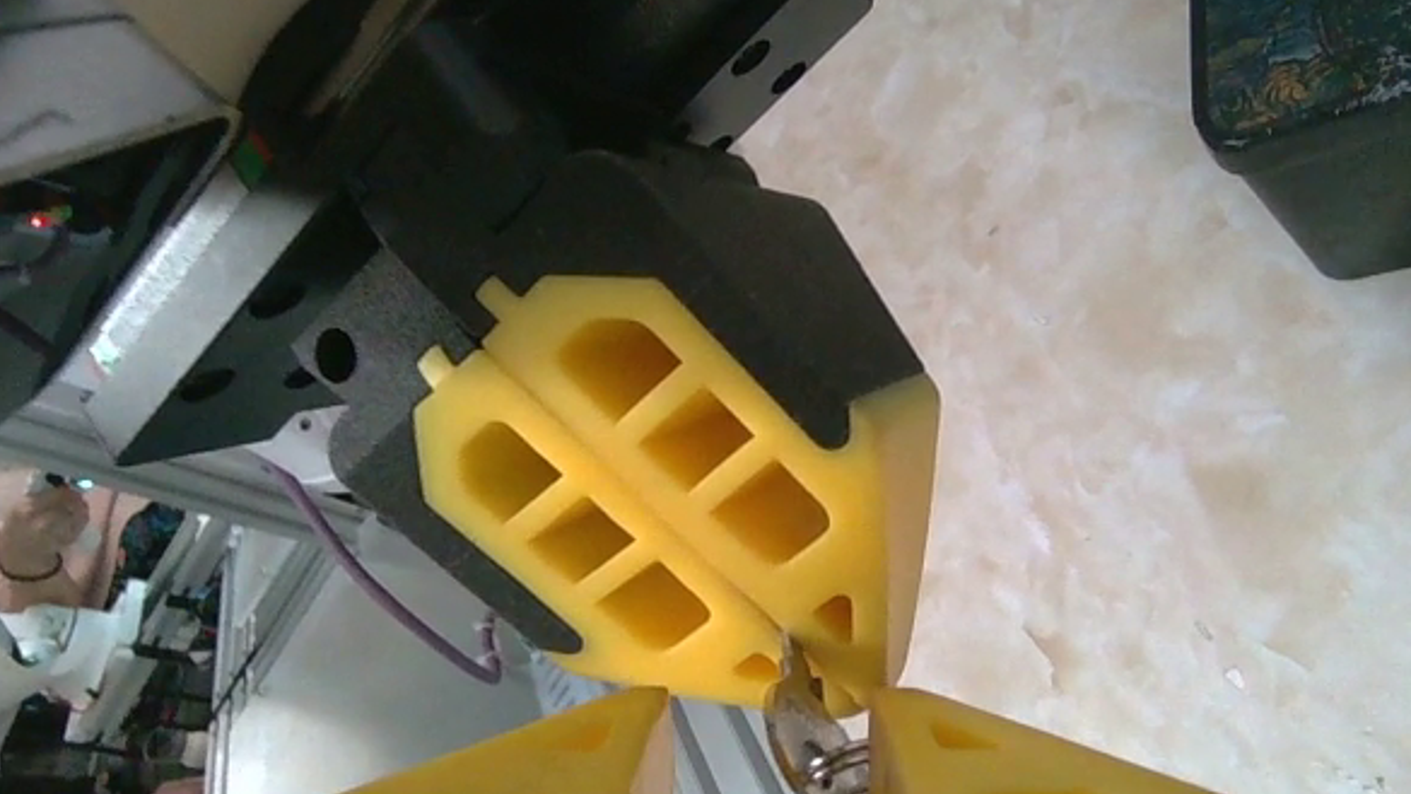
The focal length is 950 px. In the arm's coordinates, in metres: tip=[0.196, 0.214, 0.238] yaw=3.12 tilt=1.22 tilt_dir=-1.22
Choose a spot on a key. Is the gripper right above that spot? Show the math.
Key: pixel (809, 717)
Spot straight below the gripper: (816, 747)
Offset right in the picture: about -0.001 m
Offset up in the picture: about 0.003 m
Picture right, in the arm's axes = (cos(yaw), sin(yaw)) = (cos(3.12), sin(3.12)) = (-1.000, 0.022)
Picture up, in the arm's axes = (-sin(yaw), cos(yaw)) = (-0.022, -1.000)
Move = offset right * picture right + offset up * picture up = -0.001 * (-1.000, 0.022) + 0.003 * (-0.022, -1.000) = (0.001, -0.003) m
New position = tip + move = (0.196, 0.214) + (0.001, -0.003) = (0.197, 0.211) m
Distance to move = sqrt(0.001^2 + (-0.003)^2) = 0.003 m
Lined up (within 0.02 m)? 0.003 < 0.02, so yes
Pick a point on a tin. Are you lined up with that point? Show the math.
Tin: pixel (1371, 6)
Spot straight below the gripper: (816, 747)
Offset right in the picture: about 0.077 m
Offset up in the picture: about 0.184 m
Picture right, in the arm's axes = (cos(yaw), sin(yaw)) = (cos(3.12), sin(3.12)) = (-1.000, 0.022)
Picture up, in the arm's axes = (-sin(yaw), cos(yaw)) = (-0.022, -1.000)
Move = offset right * picture right + offset up * picture up = 0.077 * (-1.000, 0.022) + 0.184 * (-0.022, -1.000) = (-0.081, -0.182) m
New position = tip + move = (0.196, 0.214) + (-0.081, -0.182) = (0.115, 0.032) m
Distance to move = sqrt((-0.081)^2 + (-0.182)^2) = 0.199 m
Lined up (within 0.02 m)? 0.199 >= 0.02, so no
